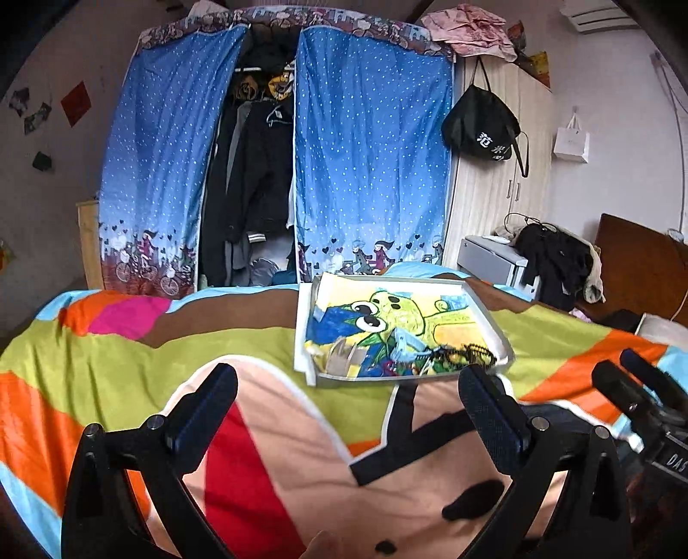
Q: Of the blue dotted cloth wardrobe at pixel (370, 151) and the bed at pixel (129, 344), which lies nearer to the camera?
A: The bed.
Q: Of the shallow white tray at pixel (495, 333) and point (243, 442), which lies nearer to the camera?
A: Point (243, 442).
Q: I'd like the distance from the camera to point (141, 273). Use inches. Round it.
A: Approximately 38 inches.
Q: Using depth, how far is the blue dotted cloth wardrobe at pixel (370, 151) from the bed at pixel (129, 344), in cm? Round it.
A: Approximately 104 centimetres.
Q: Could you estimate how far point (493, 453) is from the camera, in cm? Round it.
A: Approximately 7 centimetres.
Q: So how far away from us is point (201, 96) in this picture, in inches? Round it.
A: Approximately 29 inches.
